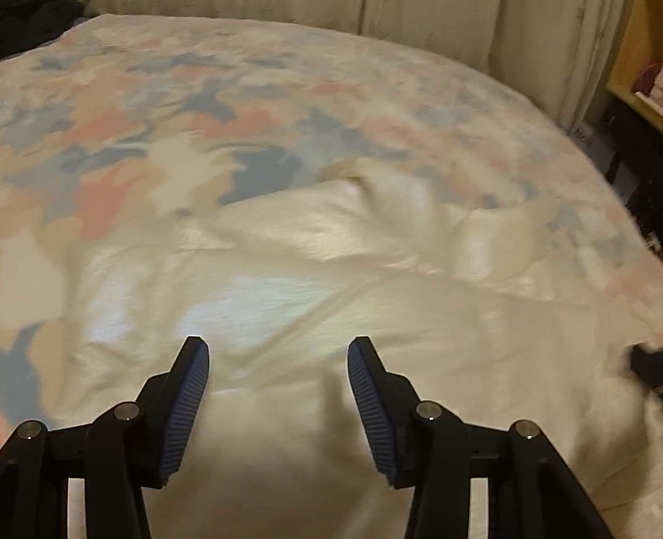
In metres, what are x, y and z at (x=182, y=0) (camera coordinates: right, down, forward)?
(-0.525, -1.022, 0.938)

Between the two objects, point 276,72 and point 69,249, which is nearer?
point 69,249

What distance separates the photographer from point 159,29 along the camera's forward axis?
2.361 feet

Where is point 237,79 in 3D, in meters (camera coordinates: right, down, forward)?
(-0.154, -0.327, 0.521)

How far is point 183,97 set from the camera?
0.445m

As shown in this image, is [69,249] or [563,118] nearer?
[69,249]

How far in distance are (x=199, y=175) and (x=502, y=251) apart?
31.6cm

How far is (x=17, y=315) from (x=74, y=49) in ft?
2.483

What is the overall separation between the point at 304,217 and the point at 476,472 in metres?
0.203

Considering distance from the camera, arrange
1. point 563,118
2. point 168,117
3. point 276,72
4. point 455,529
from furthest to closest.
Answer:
point 563,118 → point 276,72 → point 168,117 → point 455,529

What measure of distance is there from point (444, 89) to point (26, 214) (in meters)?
0.895

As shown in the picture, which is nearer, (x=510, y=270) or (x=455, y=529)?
(x=455, y=529)

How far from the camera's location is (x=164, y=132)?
374 millimetres

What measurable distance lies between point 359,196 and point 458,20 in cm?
128.2

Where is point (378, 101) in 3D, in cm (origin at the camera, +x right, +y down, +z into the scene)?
(9.3, -30.6, 58.9)

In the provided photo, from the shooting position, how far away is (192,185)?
0.324 m

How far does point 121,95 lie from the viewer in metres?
0.419

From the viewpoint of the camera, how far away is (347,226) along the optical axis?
0.817 feet

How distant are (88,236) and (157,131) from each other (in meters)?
0.190

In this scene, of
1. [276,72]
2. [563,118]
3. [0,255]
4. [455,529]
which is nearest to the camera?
[455,529]

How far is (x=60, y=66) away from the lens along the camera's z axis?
46.5cm

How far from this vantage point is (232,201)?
0.322 meters

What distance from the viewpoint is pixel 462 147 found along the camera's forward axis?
54.8 cm
